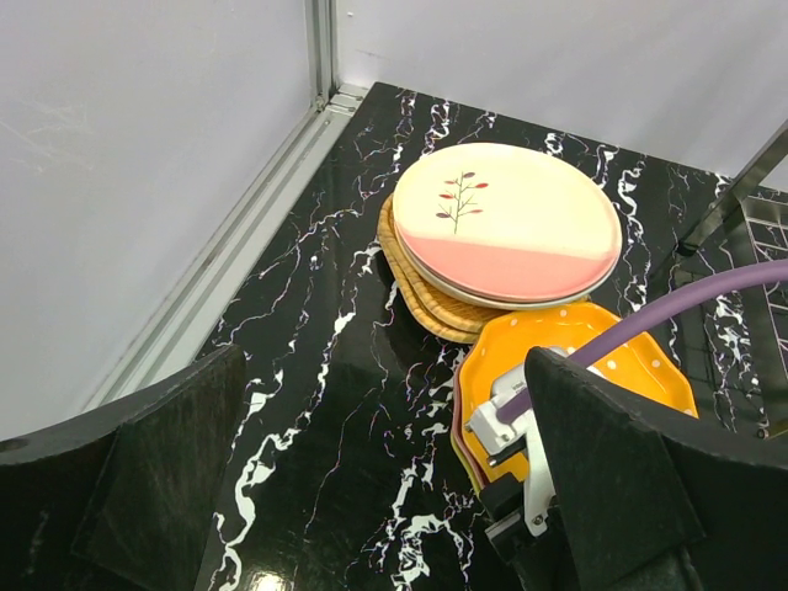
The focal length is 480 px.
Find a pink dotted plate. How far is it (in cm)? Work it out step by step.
Pixel: (505, 222)
Edge pixels: (395, 223), (618, 223)
Size in pixels = 618 − 395 = 223 px
True size ≈ 20.6 cm
Distance from the camera = focal length × true size ÷ size in pixels = 480 × 20.6 ÷ 223 = 44.3 cm
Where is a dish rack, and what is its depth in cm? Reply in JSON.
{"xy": [754, 222], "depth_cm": 51.8}
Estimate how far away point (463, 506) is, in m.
0.383
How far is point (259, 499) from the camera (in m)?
0.375
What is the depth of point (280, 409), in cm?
41.7
